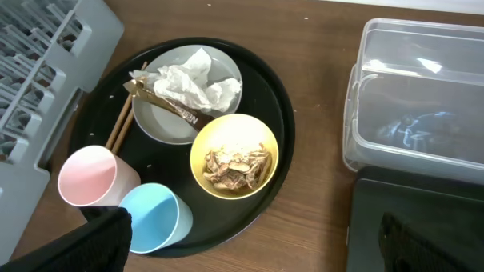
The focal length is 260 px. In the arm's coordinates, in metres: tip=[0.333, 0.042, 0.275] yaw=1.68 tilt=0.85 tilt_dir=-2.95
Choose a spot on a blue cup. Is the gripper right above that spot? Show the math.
Blue cup: pixel (161, 213)
Going straight down, the gripper lands at: (273, 238)
Error right in the image: about -0.154 m
Error up in the image: about 0.031 m
Image right, in the arm's axes = (cos(yaw), sin(yaw)) = (cos(1.68), sin(1.68)) = (-0.109, 0.994)
Image up, in the arm's axes = (-sin(yaw), cos(yaw)) = (-0.994, -0.109)
Move = error right * image right + error up * image up = -0.154 * (-0.109, 0.994) + 0.031 * (-0.994, -0.109) = (-0.014, -0.156) m
New position = tip + move = (0.333, 0.042) + (-0.014, -0.156) = (0.319, -0.114) m
Distance to move = sqrt((-0.014)^2 + (-0.156)^2) = 0.157 m
Lined up (within 0.02 m)? 0.157 >= 0.02, so no
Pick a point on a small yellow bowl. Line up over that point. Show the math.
Small yellow bowl: pixel (235, 129)
Going straight down, the gripper lands at: (273, 238)
Error right in the image: about -0.051 m
Error up in the image: about 0.148 m
Image right, in the arm's axes = (cos(yaw), sin(yaw)) = (cos(1.68), sin(1.68)) = (-0.109, 0.994)
Image up, in the arm's axes = (-sin(yaw), cos(yaw)) = (-0.994, -0.109)
Move = error right * image right + error up * image up = -0.051 * (-0.109, 0.994) + 0.148 * (-0.994, -0.109) = (-0.142, -0.067) m
New position = tip + move = (0.333, 0.042) + (-0.142, -0.067) = (0.191, -0.025) m
Distance to move = sqrt((-0.142)^2 + (-0.067)^2) = 0.157 m
Lined up to begin with (within 0.02 m)? 0.157 >= 0.02, so no
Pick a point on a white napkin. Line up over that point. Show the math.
White napkin: pixel (178, 82)
Going straight down, the gripper lands at: (273, 238)
Error right in the image: about -0.134 m
Error up in the image: about 0.214 m
Image right, in the arm's axes = (cos(yaw), sin(yaw)) = (cos(1.68), sin(1.68)) = (-0.109, 0.994)
Image up, in the arm's axes = (-sin(yaw), cos(yaw)) = (-0.994, -0.109)
Move = error right * image right + error up * image up = -0.134 * (-0.109, 0.994) + 0.214 * (-0.994, -0.109) = (-0.198, -0.157) m
New position = tip + move = (0.333, 0.042) + (-0.198, -0.157) = (0.135, -0.115) m
Distance to move = sqrt((-0.198)^2 + (-0.157)^2) = 0.253 m
Lined up to begin with (within 0.02 m)? 0.253 >= 0.02, so no
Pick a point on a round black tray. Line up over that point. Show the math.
Round black tray: pixel (158, 160)
Going straight down, the gripper lands at: (273, 238)
Error right in the image: about -0.178 m
Error up in the image: about 0.113 m
Image right, in the arm's axes = (cos(yaw), sin(yaw)) = (cos(1.68), sin(1.68)) = (-0.109, 0.994)
Image up, in the arm's axes = (-sin(yaw), cos(yaw)) = (-0.994, -0.109)
Move = error right * image right + error up * image up = -0.178 * (-0.109, 0.994) + 0.113 * (-0.994, -0.109) = (-0.093, -0.189) m
New position = tip + move = (0.333, 0.042) + (-0.093, -0.189) = (0.240, -0.147) m
Distance to move = sqrt((-0.093)^2 + (-0.189)^2) = 0.211 m
Lined up to begin with (within 0.02 m)? 0.211 >= 0.02, so no
